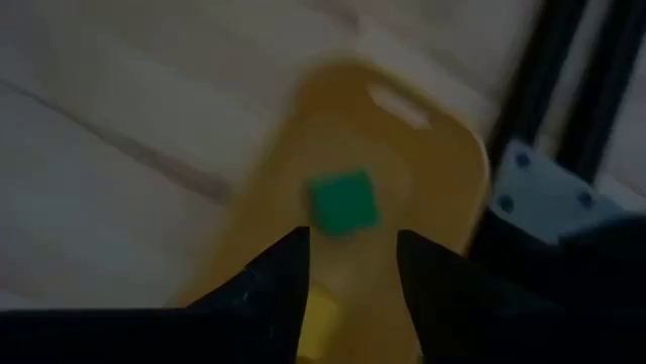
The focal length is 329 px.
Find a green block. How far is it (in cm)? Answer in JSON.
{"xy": [344, 202], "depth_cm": 17.6}
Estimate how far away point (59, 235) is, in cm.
17.0
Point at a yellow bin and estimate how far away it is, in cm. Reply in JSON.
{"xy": [424, 152], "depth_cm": 18.5}
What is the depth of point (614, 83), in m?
0.233
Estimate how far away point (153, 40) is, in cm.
18.6
